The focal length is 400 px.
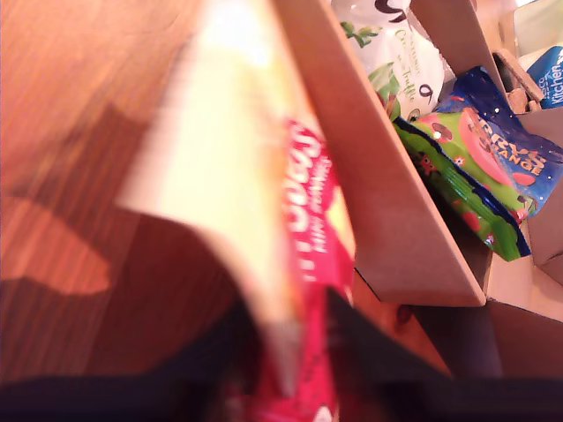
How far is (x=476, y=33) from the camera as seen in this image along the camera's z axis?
1.020 ft

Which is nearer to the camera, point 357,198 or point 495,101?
point 357,198

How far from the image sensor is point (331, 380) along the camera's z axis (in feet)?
0.373

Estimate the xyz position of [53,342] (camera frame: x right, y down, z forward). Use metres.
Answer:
(-0.073, 0.042, 0.129)

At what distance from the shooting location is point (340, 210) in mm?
139

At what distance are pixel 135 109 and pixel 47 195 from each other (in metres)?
0.050

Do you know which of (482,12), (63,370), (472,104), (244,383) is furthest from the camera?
(482,12)

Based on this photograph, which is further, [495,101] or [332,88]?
[495,101]

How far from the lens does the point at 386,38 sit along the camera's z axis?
8.54 inches

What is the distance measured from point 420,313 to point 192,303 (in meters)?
0.189

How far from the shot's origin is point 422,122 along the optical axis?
0.777ft

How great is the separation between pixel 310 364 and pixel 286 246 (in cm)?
3.2

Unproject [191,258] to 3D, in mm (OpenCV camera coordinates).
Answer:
(-39, 20, 171)

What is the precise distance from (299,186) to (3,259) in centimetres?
9.3

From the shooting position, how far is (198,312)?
6.67 inches

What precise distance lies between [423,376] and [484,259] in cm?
19.1

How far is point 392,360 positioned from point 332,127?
120 millimetres

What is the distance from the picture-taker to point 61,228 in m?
0.136

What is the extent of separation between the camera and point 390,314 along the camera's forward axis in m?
0.279

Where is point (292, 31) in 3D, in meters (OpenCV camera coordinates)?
(0.004, -0.071, 0.159)

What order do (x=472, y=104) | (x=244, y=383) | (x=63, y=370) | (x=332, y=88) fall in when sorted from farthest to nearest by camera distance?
(x=472, y=104)
(x=332, y=88)
(x=63, y=370)
(x=244, y=383)

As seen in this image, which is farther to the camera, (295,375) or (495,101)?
(495,101)

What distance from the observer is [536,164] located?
0.881 ft
